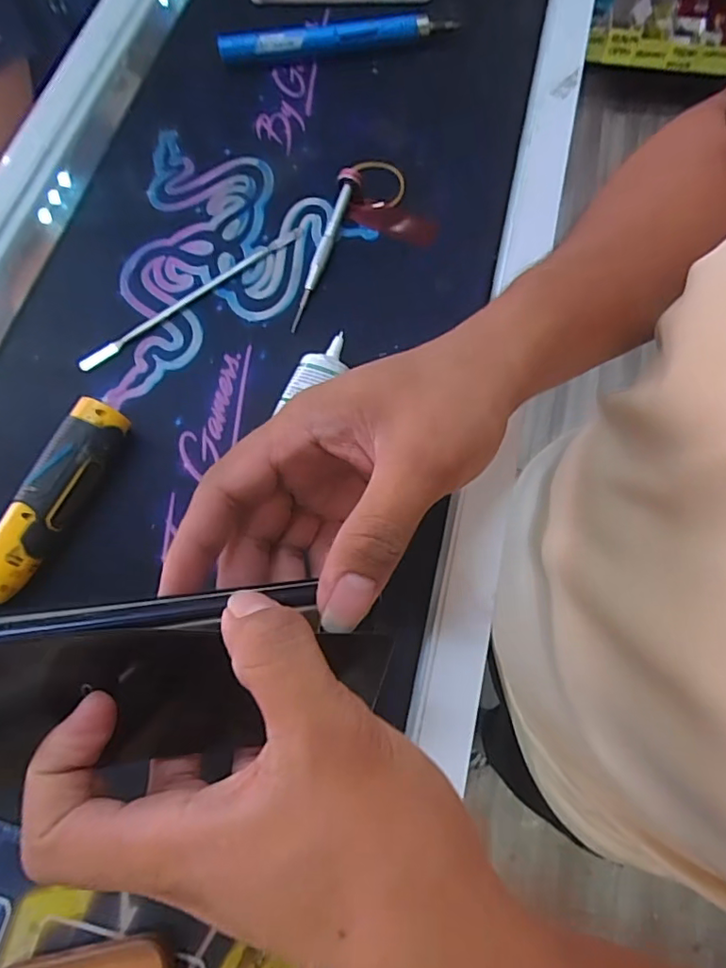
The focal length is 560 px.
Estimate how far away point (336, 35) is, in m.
0.421
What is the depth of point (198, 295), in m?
0.354
